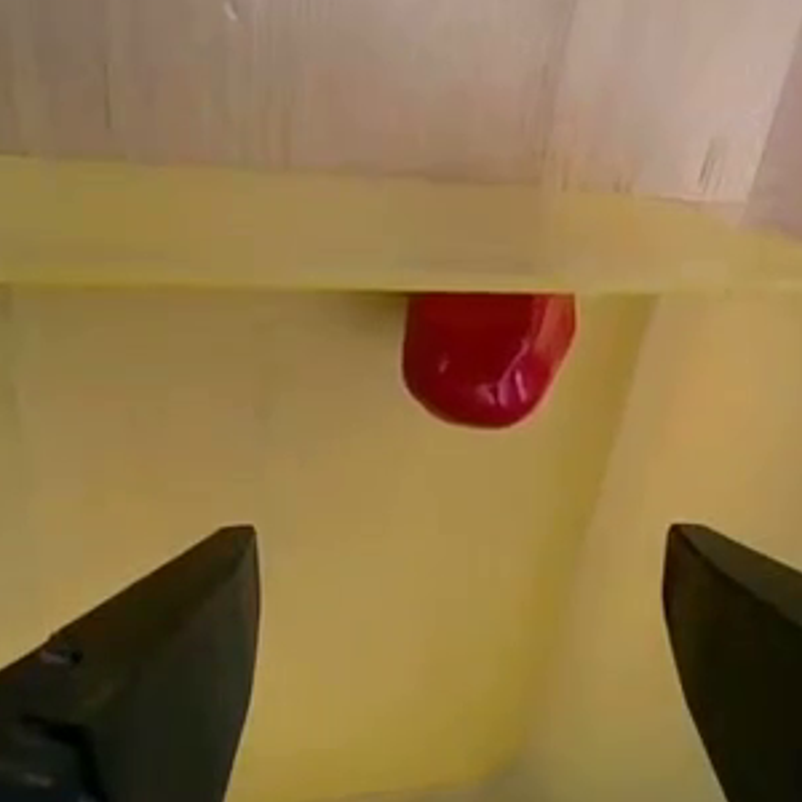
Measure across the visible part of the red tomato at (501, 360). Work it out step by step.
Actual span ≈ 2.7 cm
Opposite edges: (405, 360), (562, 360)
Span in the image = 562 − 405 = 157 px
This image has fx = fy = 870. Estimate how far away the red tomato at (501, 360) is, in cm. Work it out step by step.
Depth = focal length × actual span / span in the image = 870 × 2.7 / 157 = 15.0 cm
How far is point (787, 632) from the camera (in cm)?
7.8
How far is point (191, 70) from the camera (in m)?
0.143
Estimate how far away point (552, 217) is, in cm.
14.6
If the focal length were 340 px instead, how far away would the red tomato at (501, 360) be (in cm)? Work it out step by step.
Depth = focal length × actual span / span in the image = 340 × 2.7 / 157 = 5.8 cm
